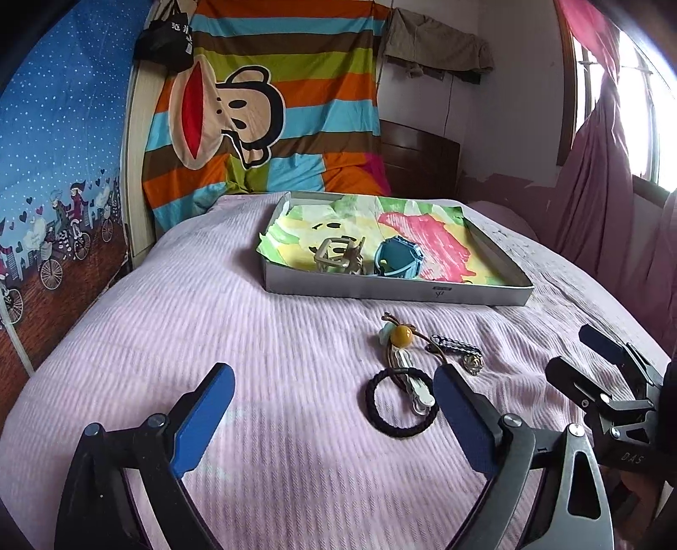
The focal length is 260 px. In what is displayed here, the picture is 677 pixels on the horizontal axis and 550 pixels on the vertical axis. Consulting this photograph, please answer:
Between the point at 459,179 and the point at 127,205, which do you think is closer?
the point at 127,205

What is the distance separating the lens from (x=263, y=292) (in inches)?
9.29

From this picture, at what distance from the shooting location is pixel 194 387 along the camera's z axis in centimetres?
12.0

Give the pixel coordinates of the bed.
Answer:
[211, 338]

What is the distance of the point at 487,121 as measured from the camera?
1200 mm

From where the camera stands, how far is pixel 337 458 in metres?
0.114

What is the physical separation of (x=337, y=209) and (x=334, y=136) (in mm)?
1054

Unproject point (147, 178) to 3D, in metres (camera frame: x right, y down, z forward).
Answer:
(-0.904, -0.562, 0.921)

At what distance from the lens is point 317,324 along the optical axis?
206 millimetres

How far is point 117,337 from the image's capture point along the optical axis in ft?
0.384

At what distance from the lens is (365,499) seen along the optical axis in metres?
0.098

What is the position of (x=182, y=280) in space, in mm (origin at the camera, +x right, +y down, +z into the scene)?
(-124, -12, 187)

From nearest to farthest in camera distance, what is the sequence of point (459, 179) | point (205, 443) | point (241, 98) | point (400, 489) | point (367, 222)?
point (205, 443) < point (400, 489) < point (367, 222) < point (241, 98) < point (459, 179)

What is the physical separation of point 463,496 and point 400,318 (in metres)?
0.159

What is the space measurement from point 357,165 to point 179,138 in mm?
941

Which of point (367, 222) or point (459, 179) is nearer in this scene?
point (367, 222)

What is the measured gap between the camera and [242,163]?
1086 mm

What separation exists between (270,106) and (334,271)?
1.371 metres

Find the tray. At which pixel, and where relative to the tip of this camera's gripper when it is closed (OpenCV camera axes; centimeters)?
(381, 291), offset (4.6, -3.8, 11.7)
